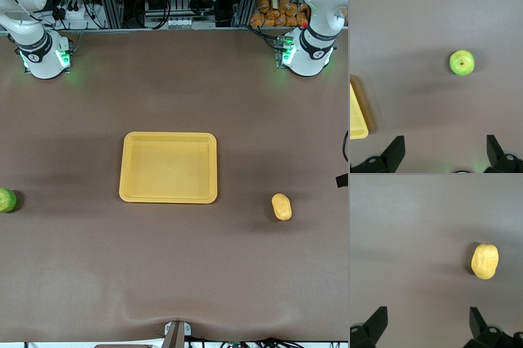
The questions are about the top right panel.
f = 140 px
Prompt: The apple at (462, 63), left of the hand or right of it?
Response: right

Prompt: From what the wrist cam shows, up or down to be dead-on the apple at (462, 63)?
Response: up

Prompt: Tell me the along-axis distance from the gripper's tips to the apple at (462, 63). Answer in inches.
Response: 10.3

